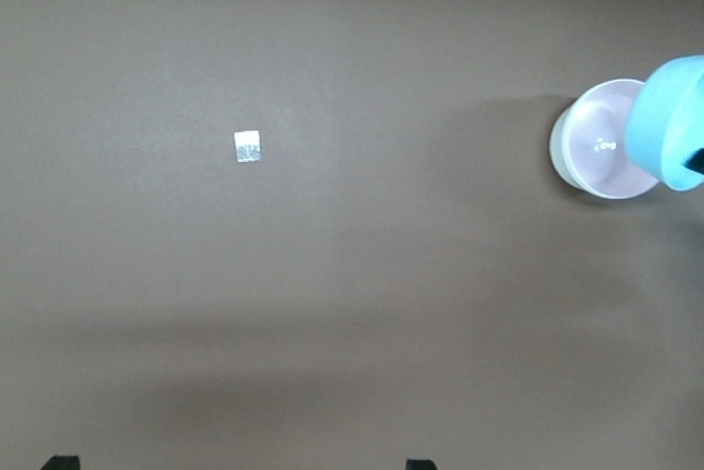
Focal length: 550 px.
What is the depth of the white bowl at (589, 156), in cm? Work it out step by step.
Actual size ≈ 11.3 cm
Edges: (591, 88), (609, 197)
Apparent size = √((609 − 591)² + (197 − 88)²) = 110 px
Distance from the camera = focal length × actual size ÷ apparent size = 550 × 11.3 ÷ 110 = 56.5 cm
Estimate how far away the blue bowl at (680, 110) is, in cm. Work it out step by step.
Actual size ≈ 10.5 cm
Edges: (677, 60), (677, 189)
Apparent size = 189 − 60 = 129 px
Distance from the camera = focal length × actual size ÷ apparent size = 550 × 10.5 ÷ 129 = 44.8 cm
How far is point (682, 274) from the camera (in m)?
0.618
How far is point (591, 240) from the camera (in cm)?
60.5
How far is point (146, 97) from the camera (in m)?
0.551
